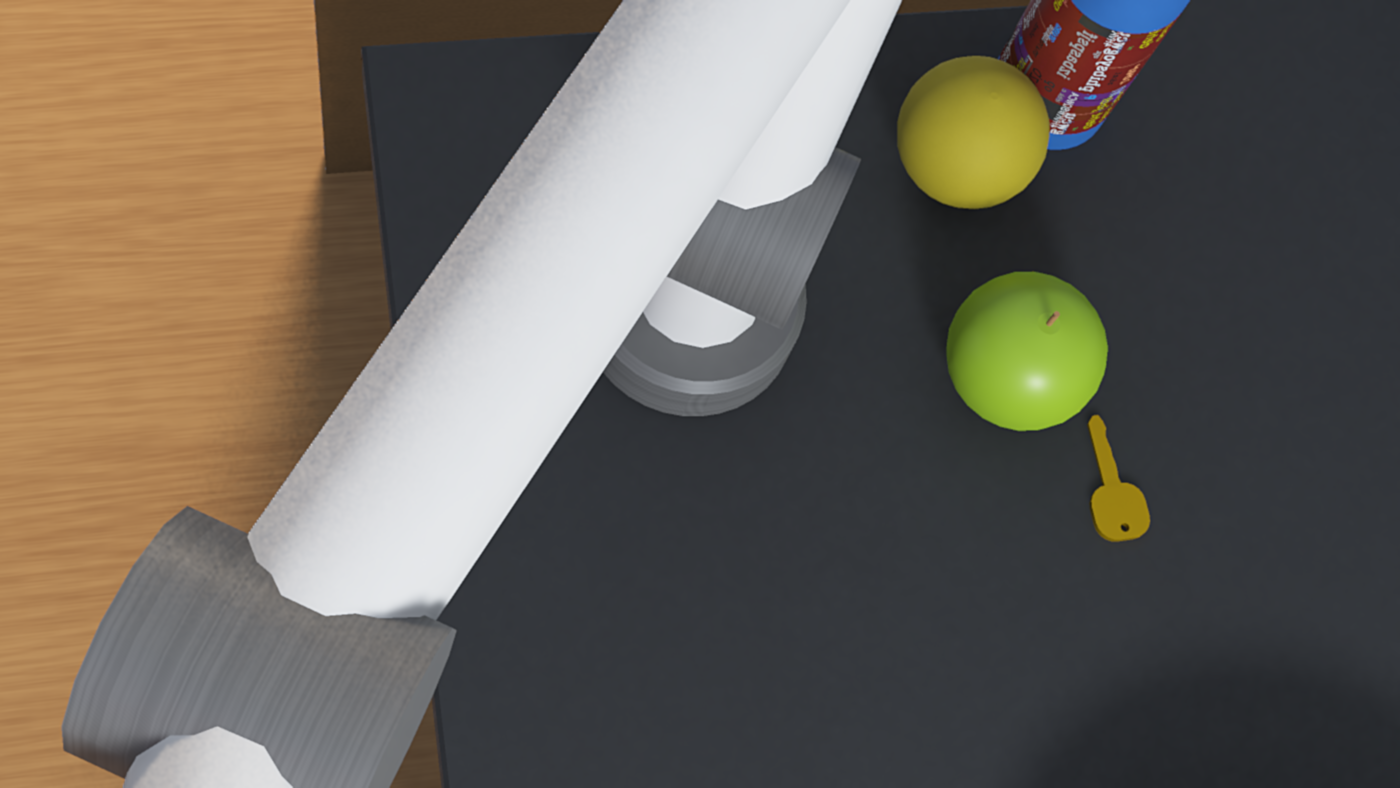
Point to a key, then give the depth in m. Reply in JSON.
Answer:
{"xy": [1114, 494], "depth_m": 0.846}

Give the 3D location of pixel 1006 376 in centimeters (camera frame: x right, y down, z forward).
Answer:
(12.6, -0.7, 80.4)

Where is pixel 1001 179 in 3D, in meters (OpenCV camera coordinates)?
(0.130, -0.092, 0.841)

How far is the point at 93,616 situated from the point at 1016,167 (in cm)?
93.5

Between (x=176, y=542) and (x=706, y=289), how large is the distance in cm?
28.6

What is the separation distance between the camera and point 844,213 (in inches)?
34.57

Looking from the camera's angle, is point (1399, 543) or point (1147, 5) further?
point (1399, 543)

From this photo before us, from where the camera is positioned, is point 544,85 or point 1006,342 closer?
point 1006,342

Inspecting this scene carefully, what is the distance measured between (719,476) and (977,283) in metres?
0.152

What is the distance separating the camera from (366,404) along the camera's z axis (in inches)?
20.12

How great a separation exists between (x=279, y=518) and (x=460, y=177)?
0.374 m

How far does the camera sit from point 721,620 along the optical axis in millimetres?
805

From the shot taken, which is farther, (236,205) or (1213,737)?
(236,205)

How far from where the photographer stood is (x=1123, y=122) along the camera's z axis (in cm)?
91.6

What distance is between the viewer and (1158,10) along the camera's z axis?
79.3 centimetres

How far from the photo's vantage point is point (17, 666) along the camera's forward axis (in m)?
1.482

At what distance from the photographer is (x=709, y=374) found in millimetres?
804

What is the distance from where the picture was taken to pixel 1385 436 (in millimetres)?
879
